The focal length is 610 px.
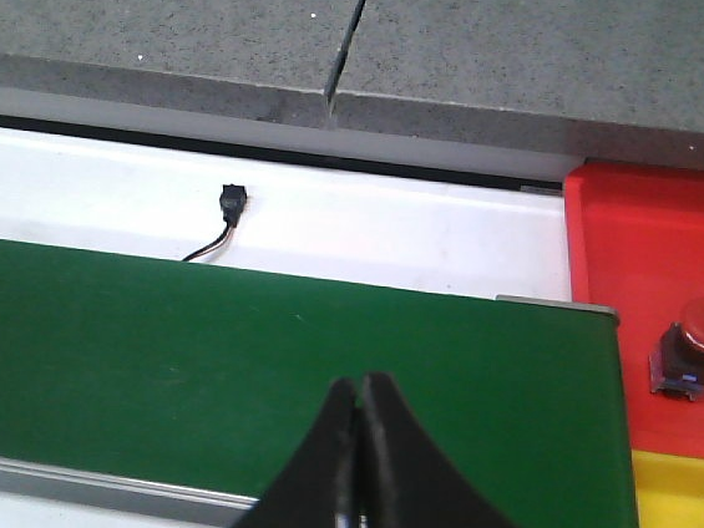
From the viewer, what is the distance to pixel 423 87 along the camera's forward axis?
503 mm

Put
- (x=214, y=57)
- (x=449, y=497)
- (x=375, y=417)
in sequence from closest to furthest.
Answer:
1. (x=449, y=497)
2. (x=375, y=417)
3. (x=214, y=57)

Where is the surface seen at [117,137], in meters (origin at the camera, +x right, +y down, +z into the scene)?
(-0.237, -0.128, 0.624)

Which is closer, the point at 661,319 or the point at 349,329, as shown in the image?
the point at 349,329

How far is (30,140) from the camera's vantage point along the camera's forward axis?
0.626 m

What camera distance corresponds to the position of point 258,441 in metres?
0.357

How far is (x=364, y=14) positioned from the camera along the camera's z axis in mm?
579

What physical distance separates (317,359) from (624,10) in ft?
1.458

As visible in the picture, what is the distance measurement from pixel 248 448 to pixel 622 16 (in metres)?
0.499

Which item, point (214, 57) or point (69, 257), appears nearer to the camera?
point (69, 257)

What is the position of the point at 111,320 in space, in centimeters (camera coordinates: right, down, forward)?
(-15.8, 3.7, 40.7)

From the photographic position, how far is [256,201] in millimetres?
563

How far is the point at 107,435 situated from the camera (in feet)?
1.180

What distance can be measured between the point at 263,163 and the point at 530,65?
0.259m

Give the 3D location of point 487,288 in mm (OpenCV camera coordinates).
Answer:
(110, 20, 494)

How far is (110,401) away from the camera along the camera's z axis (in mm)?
373

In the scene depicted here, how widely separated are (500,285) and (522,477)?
0.189 metres

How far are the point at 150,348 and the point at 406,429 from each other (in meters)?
0.335

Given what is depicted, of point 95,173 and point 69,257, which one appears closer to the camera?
point 69,257

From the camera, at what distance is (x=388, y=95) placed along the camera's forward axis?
1.636 feet

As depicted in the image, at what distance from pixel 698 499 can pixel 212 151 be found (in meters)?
0.494

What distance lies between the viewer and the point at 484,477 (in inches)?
13.21

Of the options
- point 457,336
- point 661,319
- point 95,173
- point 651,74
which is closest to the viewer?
point 457,336
